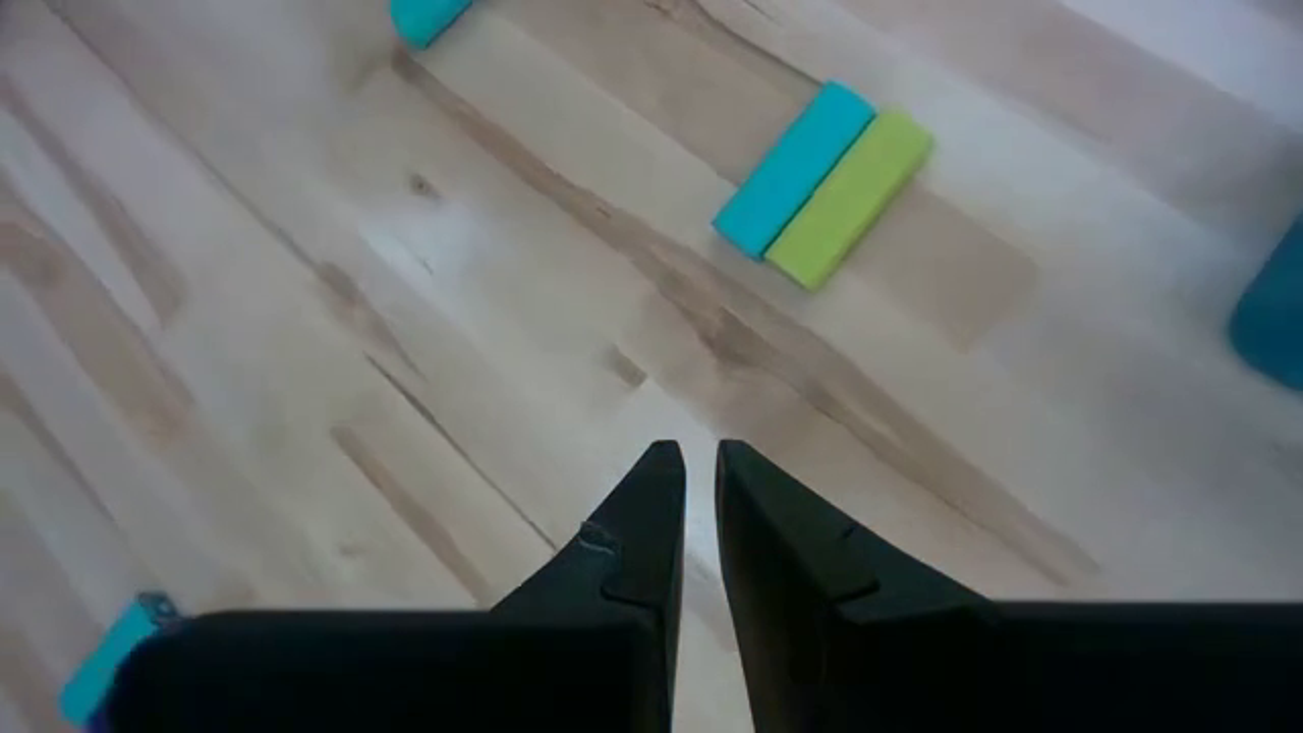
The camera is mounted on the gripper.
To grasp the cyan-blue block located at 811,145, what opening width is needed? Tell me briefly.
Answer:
The cyan-blue block located at 811,145 is approximately 2.5cm in width.
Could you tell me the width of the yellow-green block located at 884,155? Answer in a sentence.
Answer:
The physical width of the yellow-green block located at 884,155 comes out to 2.5cm.
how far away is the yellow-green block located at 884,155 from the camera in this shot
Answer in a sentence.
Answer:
From the look of it, the yellow-green block located at 884,155 is 25.9cm from the camera.
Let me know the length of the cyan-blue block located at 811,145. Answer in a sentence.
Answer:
The true length of the cyan-blue block located at 811,145, not its pixel size, is 7.6cm.
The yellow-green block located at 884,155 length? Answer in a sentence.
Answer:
The longest visible dimension of the yellow-green block located at 884,155 is 7.6cm.
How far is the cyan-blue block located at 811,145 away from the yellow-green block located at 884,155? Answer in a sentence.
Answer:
The real-world distance between the cyan-blue block located at 811,145 and the yellow-green block located at 884,155 is approximately 2.9cm.
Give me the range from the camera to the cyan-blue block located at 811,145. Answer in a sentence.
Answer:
The distance between the lens and the cyan-blue block located at 811,145 is 26.7cm.
